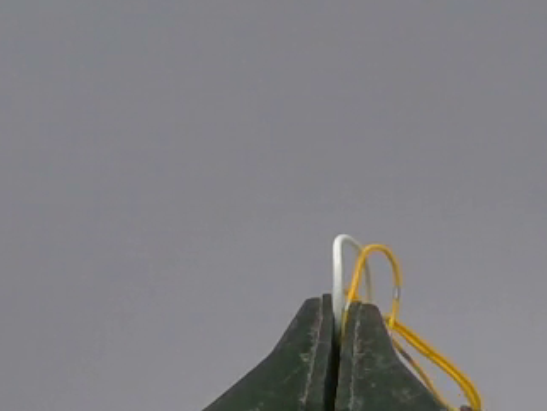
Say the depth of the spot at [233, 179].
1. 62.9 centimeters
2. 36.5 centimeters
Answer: 1
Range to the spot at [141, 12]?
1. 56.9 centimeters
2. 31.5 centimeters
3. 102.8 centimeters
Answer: 1
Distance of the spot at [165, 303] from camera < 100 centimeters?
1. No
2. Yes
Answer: 2
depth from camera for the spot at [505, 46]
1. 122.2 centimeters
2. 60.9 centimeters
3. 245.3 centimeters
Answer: 2
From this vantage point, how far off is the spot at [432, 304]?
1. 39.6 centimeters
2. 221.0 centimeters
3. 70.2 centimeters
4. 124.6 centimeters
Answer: 3
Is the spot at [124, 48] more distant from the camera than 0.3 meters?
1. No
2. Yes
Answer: 2
